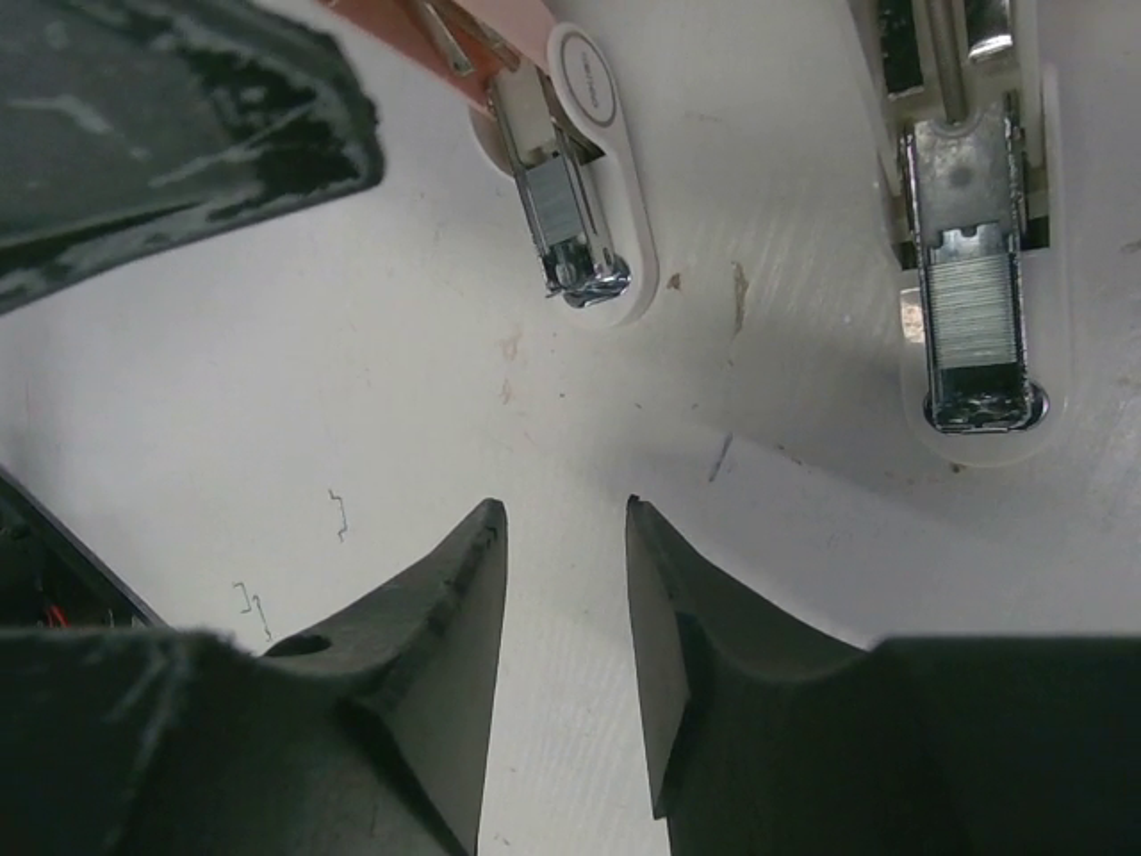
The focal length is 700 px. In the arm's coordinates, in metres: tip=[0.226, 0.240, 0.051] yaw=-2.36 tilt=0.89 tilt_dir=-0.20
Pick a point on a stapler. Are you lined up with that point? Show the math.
Stapler: at (537, 84)
Going straight down, the gripper lands at: (646, 482)
Gap right in the image ≈ -0.017 m
Gap up in the image ≈ 0.093 m
Image right, in the arm's axes = (cos(yaw), sin(yaw)) = (cos(-2.36), sin(-2.36)) = (-0.710, -0.704)
Image up, in the arm's axes = (-sin(yaw), cos(yaw)) = (0.704, -0.710)
Move = gap right * image right + gap up * image up = -0.017 * (-0.710, -0.704) + 0.093 * (0.704, -0.710) = (0.078, -0.054) m
Target = tip + move = (0.226, 0.240) + (0.078, -0.054) = (0.304, 0.186) m
Length of the move = sqrt(0.078^2 + (-0.054)^2) = 0.095 m
Lined up (within 0.02 m)? 0.095 >= 0.02, so no
